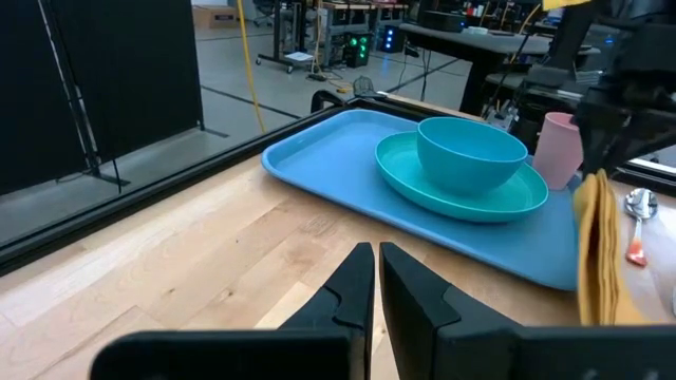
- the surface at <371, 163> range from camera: 0.55 metres
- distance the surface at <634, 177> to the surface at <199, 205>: 0.73 metres
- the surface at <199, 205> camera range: 0.41 metres
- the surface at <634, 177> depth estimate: 0.61 metres
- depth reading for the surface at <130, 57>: 1.93 metres
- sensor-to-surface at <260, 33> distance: 5.05 metres
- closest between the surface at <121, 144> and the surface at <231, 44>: The surface at <121, 144>
